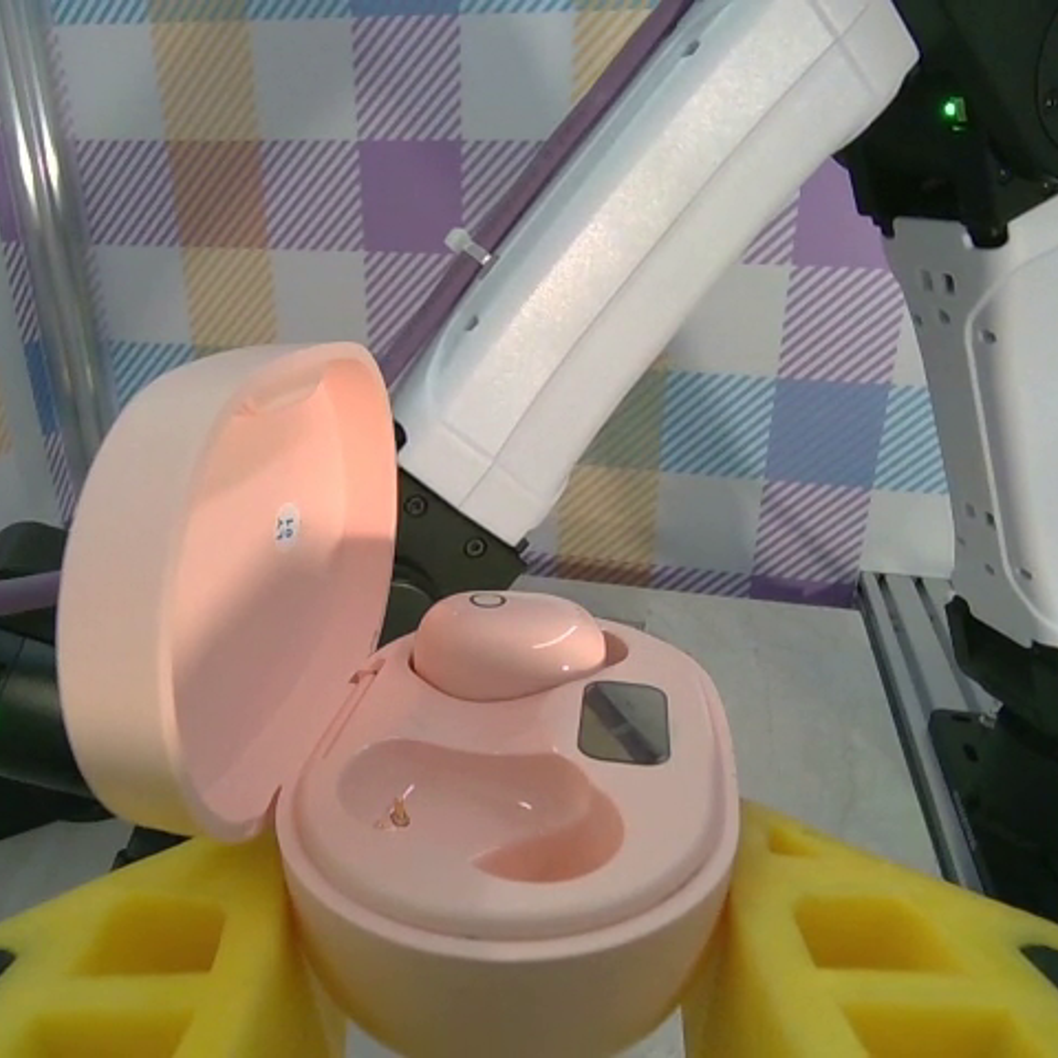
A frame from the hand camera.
The distance of the seated earbud located at (508, 644) from the lid located at (221, 585) is about 2.9cm.
In this image, the depth of the seated earbud located at (508, 644) is roughly 8.8cm.
Measured end to end, the seated earbud located at (508, 644) is approximately 2.0cm.
